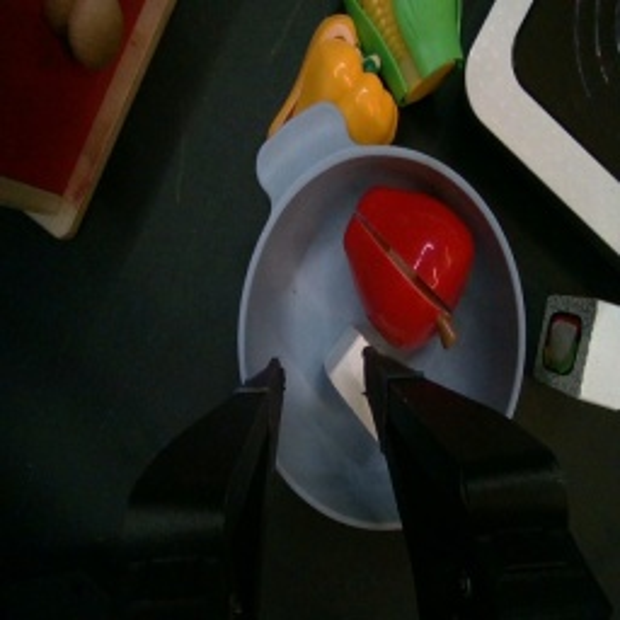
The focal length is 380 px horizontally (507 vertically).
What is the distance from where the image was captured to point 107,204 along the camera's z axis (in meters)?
0.209

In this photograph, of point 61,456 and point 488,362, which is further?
point 61,456

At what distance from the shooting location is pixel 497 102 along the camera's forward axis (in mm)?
175

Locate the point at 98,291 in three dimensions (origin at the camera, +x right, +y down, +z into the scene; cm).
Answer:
(-12.0, -0.9, 21.2)

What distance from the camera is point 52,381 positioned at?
0.217m

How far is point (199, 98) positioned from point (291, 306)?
0.323ft

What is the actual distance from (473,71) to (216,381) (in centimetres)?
17.6

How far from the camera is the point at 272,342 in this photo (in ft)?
0.635

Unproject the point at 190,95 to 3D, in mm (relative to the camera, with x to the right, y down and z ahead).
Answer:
(-66, -88, 204)

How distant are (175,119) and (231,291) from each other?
0.076 m

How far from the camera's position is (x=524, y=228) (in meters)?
0.207

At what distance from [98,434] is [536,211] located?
26.5cm

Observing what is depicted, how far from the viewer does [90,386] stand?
8.52 inches

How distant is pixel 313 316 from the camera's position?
20.4 cm

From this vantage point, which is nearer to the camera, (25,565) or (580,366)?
(580,366)

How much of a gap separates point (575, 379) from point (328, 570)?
0.154 meters

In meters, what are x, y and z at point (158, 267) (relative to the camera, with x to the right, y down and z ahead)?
(-0.085, -0.019, 0.211)

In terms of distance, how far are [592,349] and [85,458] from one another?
0.891ft

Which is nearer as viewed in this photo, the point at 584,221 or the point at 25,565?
the point at 584,221

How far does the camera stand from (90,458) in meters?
0.219

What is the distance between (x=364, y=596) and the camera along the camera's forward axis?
0.224 m
